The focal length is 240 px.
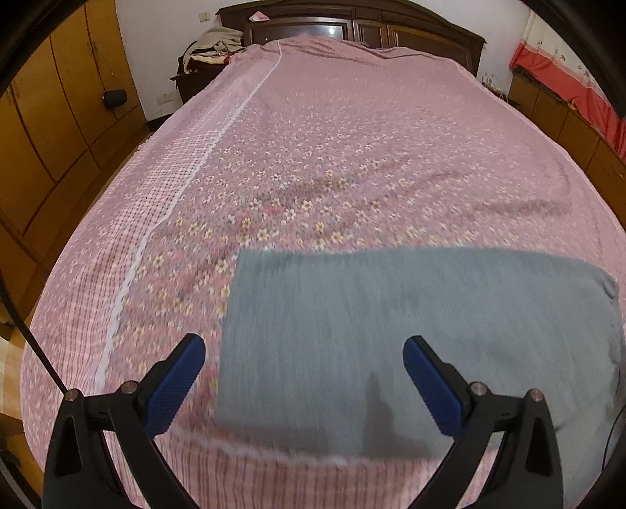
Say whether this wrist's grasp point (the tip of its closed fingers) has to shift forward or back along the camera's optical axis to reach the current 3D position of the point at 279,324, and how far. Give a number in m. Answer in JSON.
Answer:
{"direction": "forward", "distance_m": 0.030}

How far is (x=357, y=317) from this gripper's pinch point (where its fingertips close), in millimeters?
48

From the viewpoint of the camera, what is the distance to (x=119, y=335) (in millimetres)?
150

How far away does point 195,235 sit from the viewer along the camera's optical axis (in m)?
0.20

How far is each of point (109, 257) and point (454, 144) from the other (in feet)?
1.66

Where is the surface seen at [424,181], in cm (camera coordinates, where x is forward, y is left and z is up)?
(23.6, -13.7, 9.6)

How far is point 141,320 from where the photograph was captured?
16.0 centimetres

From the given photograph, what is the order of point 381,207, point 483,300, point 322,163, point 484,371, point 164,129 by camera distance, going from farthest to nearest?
point 164,129 → point 322,163 → point 381,207 → point 483,300 → point 484,371

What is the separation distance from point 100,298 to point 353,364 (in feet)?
0.76

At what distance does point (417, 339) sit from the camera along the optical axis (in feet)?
0.30

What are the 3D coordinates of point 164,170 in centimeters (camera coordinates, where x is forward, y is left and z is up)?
(28.8, 20.4, 14.0)

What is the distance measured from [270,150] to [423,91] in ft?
2.00

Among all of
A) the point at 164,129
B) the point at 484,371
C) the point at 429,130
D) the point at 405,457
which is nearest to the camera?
the point at 405,457

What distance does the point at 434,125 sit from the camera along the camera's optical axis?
1.156 feet

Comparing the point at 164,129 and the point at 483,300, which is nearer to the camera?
the point at 483,300

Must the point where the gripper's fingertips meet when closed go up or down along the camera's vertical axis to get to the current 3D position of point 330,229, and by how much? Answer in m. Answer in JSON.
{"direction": "up", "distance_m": 0.066}

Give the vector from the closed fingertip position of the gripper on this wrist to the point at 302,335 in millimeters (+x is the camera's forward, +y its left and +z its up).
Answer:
(26, 1, -12)

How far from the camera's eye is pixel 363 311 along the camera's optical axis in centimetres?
16.3

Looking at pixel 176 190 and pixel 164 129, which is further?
pixel 164 129

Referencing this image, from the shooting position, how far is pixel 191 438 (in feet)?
0.38

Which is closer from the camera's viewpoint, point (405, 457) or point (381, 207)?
point (405, 457)

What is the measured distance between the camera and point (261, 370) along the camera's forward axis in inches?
5.65

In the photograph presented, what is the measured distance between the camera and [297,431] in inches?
4.78

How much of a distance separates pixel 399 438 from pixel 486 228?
21.6 centimetres

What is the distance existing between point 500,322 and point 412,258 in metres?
0.10

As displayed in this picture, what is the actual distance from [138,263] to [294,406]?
0.18m

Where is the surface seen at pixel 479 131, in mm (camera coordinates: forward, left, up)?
(368, -397, 304)
